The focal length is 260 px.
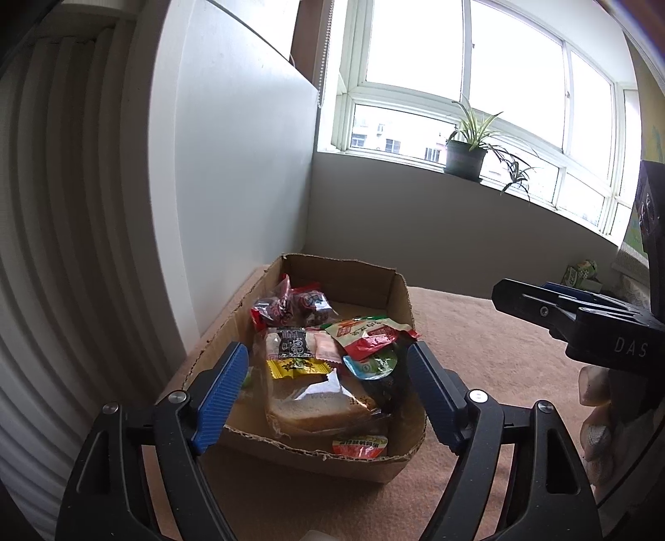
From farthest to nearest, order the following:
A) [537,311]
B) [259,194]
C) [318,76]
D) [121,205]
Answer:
[318,76]
[259,194]
[121,205]
[537,311]

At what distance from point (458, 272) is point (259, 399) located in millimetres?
823

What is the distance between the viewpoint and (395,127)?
129.0cm

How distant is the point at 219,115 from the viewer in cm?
23.0

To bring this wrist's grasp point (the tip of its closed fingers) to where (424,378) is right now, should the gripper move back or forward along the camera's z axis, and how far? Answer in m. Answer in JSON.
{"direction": "back", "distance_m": 0.040}

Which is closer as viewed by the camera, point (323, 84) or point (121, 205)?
point (121, 205)

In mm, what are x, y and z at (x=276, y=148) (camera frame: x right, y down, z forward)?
(-97, -242, 434)

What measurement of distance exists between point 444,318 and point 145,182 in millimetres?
397

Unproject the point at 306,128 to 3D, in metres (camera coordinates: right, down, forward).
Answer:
(-0.056, -0.392, 0.594)

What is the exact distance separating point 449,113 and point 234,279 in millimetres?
1510

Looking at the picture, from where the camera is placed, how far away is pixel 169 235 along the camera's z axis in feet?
0.639

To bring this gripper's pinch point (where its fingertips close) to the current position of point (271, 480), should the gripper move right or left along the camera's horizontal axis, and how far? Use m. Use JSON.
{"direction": "left", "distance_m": 0.042}

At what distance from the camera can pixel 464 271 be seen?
0.823 meters

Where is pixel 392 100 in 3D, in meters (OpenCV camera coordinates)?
(0.372, -1.003, 1.176)

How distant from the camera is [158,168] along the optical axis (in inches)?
6.25

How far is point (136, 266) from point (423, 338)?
1.105 ft

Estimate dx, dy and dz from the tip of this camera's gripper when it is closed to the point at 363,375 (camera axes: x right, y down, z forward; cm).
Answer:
(2.7, 4.1, 5.5)

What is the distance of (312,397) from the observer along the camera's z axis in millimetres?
169

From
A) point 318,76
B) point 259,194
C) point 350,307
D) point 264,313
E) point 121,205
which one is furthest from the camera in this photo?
point 318,76

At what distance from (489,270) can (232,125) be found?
0.906 meters

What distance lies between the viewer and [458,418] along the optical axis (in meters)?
0.064

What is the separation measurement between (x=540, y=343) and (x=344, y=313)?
33.6 cm

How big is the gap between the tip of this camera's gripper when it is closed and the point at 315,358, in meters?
0.076

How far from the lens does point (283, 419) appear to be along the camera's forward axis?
0.160 metres

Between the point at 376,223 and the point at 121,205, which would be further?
the point at 376,223

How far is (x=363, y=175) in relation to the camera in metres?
0.736

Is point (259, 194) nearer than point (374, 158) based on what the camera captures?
Yes
